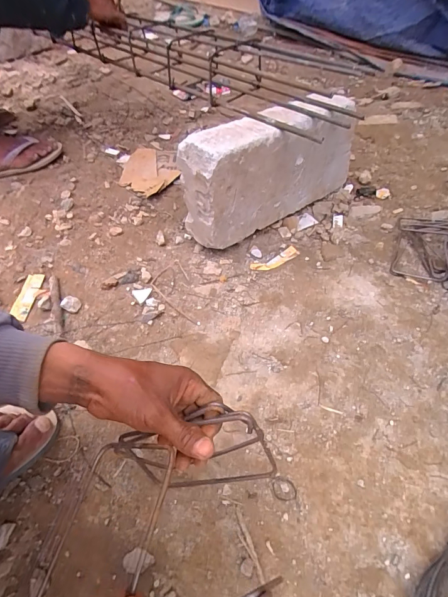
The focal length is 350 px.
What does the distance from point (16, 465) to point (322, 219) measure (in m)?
0.725

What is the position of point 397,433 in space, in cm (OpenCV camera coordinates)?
(23.3, 18.1, 46.9)

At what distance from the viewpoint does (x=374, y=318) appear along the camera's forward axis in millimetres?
595

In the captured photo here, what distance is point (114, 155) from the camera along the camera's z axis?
3.394 feet

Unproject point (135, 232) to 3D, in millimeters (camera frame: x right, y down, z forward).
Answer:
(-205, -153, 806)

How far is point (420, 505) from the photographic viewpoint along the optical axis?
407 millimetres

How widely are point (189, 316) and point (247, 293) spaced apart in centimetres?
11.7

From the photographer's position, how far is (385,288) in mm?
637

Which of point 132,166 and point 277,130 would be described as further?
point 132,166

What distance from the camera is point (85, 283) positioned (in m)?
0.708

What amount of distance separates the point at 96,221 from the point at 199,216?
0.309 m

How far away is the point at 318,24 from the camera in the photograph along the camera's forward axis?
5.351 feet

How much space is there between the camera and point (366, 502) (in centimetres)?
41.4

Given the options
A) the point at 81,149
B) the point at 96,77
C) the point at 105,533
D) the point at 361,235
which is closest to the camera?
the point at 105,533

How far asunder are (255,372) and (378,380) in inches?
7.30

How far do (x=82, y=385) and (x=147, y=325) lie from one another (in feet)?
1.043

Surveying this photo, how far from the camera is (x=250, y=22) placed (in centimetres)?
187.3

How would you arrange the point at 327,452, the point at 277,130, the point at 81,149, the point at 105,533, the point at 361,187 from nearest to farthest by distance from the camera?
the point at 105,533 → the point at 327,452 → the point at 277,130 → the point at 361,187 → the point at 81,149

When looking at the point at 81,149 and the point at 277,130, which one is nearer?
the point at 277,130

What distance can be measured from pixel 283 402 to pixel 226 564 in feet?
0.666

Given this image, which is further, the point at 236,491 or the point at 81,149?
the point at 81,149

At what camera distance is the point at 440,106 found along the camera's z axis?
1.097 m

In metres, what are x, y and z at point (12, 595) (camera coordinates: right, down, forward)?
(-0.231, 0.325, 0.382)
